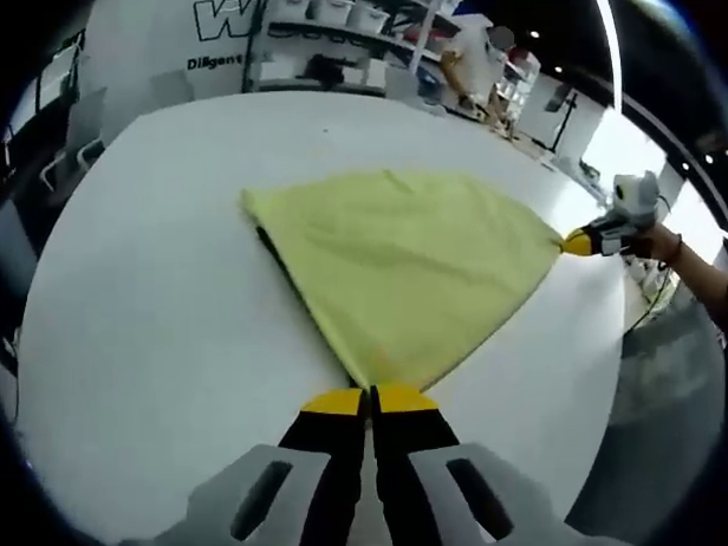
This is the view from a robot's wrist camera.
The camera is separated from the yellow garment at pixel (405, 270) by 7.2 inches.
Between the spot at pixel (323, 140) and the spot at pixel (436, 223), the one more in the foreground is the spot at pixel (436, 223).
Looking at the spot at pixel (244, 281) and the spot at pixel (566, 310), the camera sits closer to the spot at pixel (244, 281).
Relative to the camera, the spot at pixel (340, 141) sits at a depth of 15.0 inches.
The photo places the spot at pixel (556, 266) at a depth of 10.7 inches.
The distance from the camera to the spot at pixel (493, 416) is 4.9 inches.
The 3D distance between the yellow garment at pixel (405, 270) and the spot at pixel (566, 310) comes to 8.1 inches.
